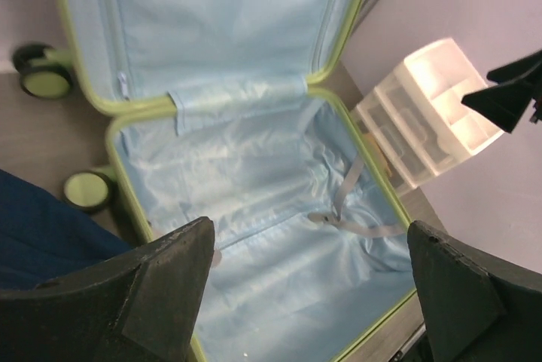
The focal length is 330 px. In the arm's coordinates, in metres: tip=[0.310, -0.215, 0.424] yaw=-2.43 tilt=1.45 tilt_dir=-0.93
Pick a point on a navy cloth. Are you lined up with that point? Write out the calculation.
Navy cloth: at (53, 243)
Going straight down, the gripper lands at: (174, 330)
Error right in the picture ≈ -0.148 m
Error up in the picture ≈ 0.059 m
Picture right, in the arm's axes = (cos(yaw), sin(yaw)) = (cos(-2.43), sin(-2.43)) = (-0.757, -0.653)
Picture up, in the arm's axes = (-sin(yaw), cos(yaw)) = (0.653, -0.757)
Move = error right × picture right + error up × picture up = -0.148 × (-0.757, -0.653) + 0.059 × (0.653, -0.757) = (0.151, 0.052) m
New position = tip + move = (0.310, -0.215) + (0.151, 0.052) = (0.461, -0.163) m
Distance to move = √(0.151² + 0.052²) = 0.160 m
Lined up (within 0.02 m)? 0.160 ≥ 0.02, so no
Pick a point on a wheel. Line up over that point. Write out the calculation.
Wheel: at (88, 188)
Going straight down, the gripper lands at: (174, 330)
Error right in the picture ≈ -0.150 m
Error up in the picture ≈ 0.158 m
Picture right, in the arm's axes = (cos(yaw), sin(yaw)) = (cos(-2.43), sin(-2.43)) = (-0.757, -0.653)
Picture up, in the arm's axes = (-sin(yaw), cos(yaw)) = (0.653, -0.757)
Move = error right × picture right + error up × picture up = -0.150 × (-0.757, -0.653) + 0.158 × (0.653, -0.757) = (0.217, -0.022) m
New position = tip + move = (0.310, -0.215) + (0.217, -0.022) = (0.527, -0.237) m
Distance to move = √(0.217² + (-0.022)²) = 0.218 m
Lined up to begin with (within 0.02 m)? 0.218 ≥ 0.02, so no
